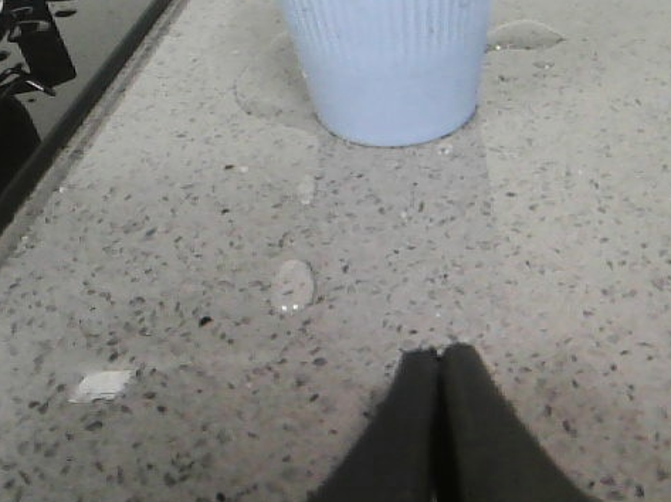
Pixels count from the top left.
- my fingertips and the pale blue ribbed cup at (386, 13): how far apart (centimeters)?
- Roughly 11.2cm
